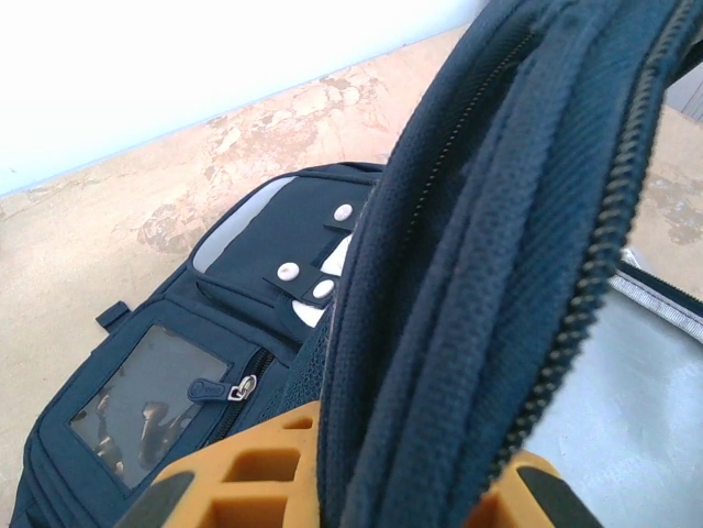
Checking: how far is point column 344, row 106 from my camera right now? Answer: 57.0 centimetres
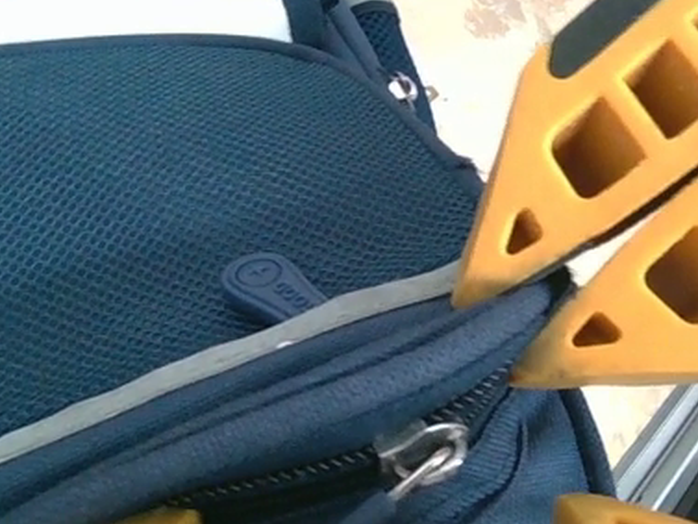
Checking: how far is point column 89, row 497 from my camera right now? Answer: 8.0 centimetres
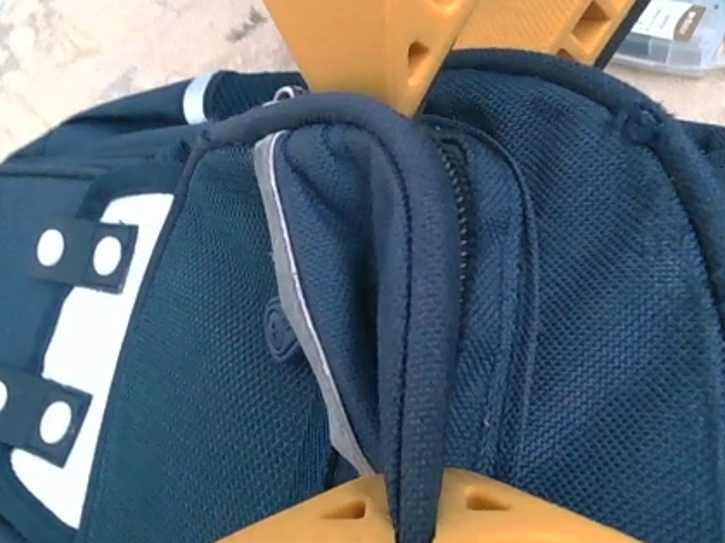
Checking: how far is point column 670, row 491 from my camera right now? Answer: 9.4 centimetres
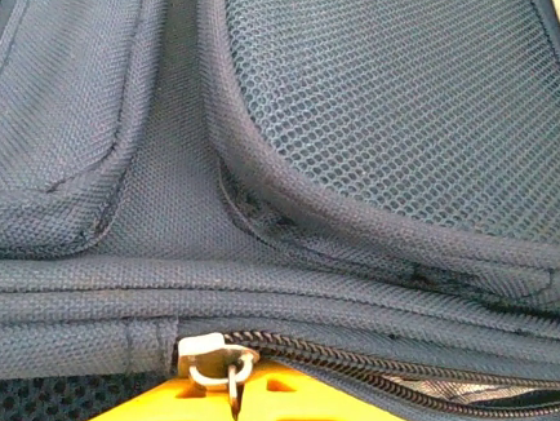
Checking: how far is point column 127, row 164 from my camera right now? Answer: 9.9 centimetres
